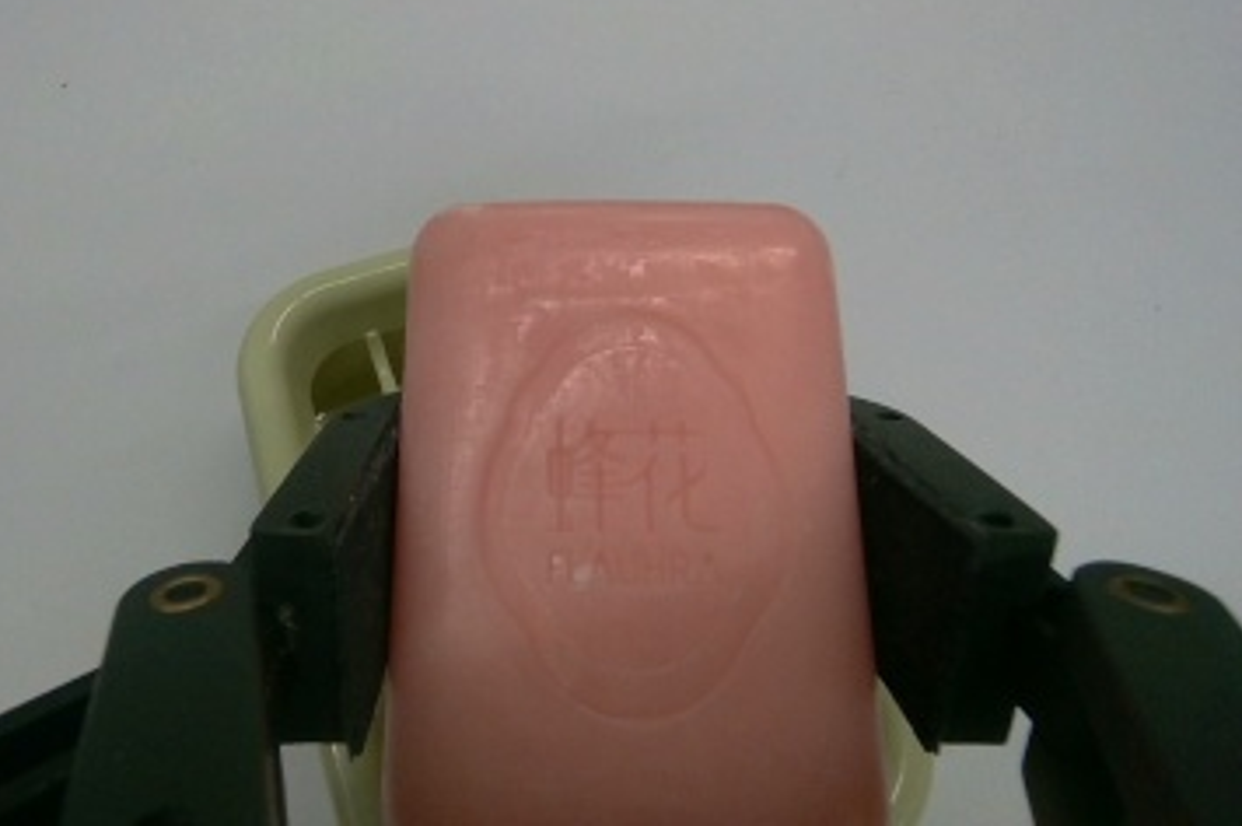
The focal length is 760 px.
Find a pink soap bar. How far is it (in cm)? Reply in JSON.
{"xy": [631, 677], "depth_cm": 7.2}
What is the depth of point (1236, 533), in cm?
15.7
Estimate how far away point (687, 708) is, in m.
0.072
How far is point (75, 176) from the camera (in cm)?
19.8
